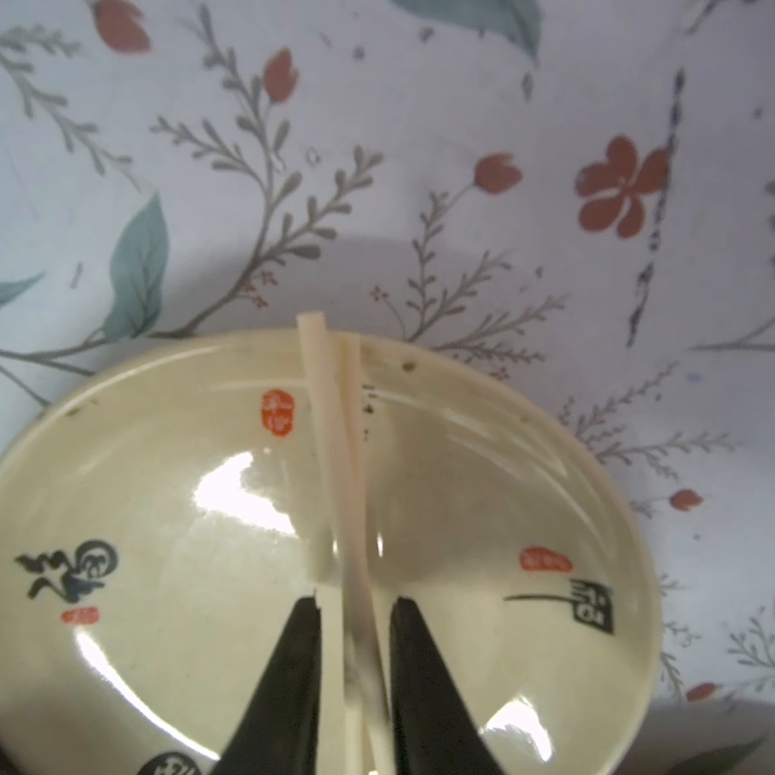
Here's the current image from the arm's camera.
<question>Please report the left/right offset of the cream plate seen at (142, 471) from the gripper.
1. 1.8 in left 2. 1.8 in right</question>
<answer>1.</answer>
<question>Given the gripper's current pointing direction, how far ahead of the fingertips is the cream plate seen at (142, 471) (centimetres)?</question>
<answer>1.1 cm</answer>
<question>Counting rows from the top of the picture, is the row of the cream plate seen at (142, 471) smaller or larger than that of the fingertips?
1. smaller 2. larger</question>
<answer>1.</answer>
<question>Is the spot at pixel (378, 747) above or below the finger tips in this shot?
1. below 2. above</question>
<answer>1.</answer>
